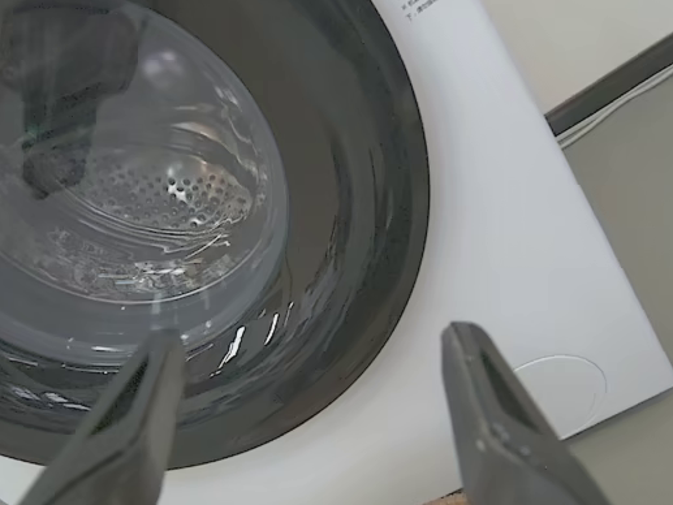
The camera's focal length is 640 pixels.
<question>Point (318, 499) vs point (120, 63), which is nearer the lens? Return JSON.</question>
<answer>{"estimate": "point (120, 63)"}</answer>
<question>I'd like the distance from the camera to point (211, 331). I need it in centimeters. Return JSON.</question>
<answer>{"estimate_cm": 53.7}</answer>
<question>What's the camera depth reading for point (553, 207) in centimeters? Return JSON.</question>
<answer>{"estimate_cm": 48.4}</answer>
